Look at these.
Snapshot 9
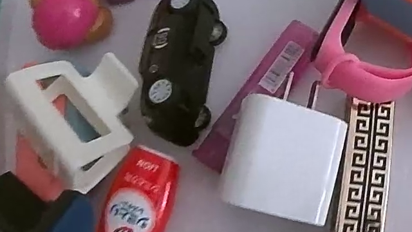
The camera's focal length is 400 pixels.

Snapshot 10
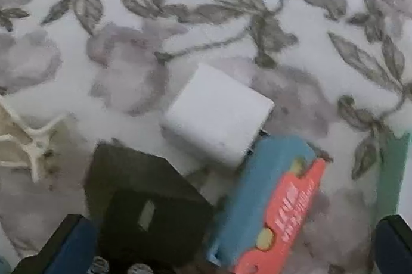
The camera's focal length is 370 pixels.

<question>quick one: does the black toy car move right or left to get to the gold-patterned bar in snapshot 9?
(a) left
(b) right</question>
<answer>b</answer>
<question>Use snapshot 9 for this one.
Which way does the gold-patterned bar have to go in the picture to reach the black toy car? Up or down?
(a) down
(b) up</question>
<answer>b</answer>
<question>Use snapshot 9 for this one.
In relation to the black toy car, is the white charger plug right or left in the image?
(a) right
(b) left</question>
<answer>a</answer>
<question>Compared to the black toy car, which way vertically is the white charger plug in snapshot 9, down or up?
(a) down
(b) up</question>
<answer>a</answer>
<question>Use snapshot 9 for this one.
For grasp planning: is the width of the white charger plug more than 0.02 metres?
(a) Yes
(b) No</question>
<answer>a</answer>
